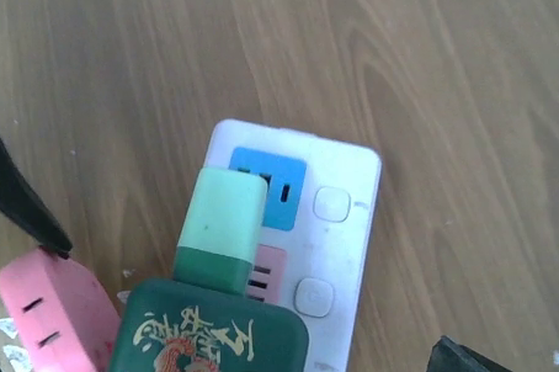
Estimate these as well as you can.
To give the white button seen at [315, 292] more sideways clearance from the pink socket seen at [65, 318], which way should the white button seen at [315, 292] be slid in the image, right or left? Right
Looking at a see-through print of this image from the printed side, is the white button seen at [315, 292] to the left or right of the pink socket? Right
